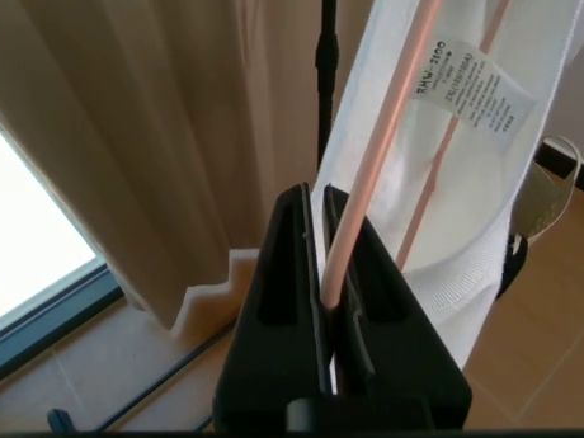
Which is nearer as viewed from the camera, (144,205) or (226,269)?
(144,205)

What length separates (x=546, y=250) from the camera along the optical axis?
133.5cm

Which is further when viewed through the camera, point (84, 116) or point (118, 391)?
point (118, 391)

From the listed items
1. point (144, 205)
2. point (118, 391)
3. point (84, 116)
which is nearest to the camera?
point (84, 116)

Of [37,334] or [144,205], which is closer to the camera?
[144,205]

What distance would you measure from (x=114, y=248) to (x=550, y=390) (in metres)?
1.126

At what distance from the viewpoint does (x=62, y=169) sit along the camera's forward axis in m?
0.666

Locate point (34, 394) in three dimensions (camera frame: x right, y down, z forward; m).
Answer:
(-0.693, 0.472, 1.094)

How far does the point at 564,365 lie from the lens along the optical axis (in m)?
1.113

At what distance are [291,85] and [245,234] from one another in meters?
0.474

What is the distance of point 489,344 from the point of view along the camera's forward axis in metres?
1.151

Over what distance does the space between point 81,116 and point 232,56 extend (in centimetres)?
27.7

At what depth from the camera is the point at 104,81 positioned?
650 millimetres

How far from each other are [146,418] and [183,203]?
57.9cm

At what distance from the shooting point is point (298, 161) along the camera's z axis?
1.140m

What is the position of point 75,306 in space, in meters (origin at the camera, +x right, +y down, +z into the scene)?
(-0.627, 0.253, 1.181)

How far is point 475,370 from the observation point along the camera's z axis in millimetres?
1110

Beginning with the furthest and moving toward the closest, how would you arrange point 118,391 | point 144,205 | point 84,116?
1. point 118,391
2. point 144,205
3. point 84,116

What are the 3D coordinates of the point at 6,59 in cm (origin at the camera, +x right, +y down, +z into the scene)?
(-37.5, -21.0, 53.2)

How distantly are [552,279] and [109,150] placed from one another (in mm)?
1282

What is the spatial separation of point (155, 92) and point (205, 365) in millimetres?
748

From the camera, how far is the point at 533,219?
3.653 ft

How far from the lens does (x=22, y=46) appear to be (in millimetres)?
550
